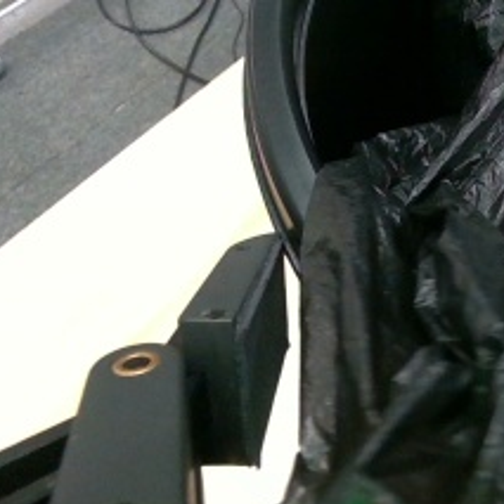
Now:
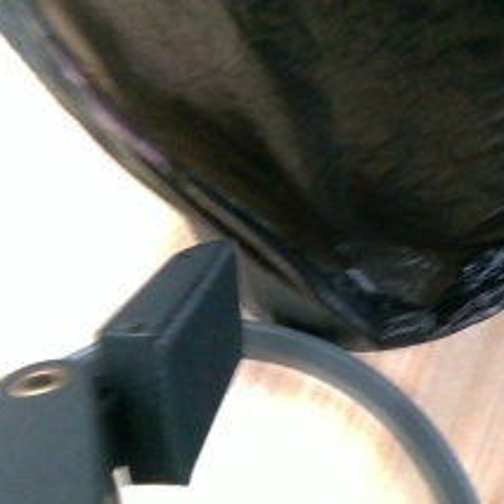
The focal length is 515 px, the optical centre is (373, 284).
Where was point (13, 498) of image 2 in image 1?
on the gripper
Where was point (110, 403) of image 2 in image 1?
on the gripper
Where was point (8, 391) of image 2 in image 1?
on the gripper
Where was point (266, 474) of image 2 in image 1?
out of view
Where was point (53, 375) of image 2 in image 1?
on the gripper
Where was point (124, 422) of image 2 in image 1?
on the gripper
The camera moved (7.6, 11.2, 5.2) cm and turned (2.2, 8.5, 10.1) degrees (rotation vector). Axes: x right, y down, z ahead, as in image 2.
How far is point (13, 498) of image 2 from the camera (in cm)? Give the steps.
Match in image 1: it moves with the camera, so can't triangulate
Depth ≈ 5.3 cm
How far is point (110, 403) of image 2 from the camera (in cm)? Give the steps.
Match in image 1: it moves with the camera, so can't triangulate
Depth ≈ 7.3 cm
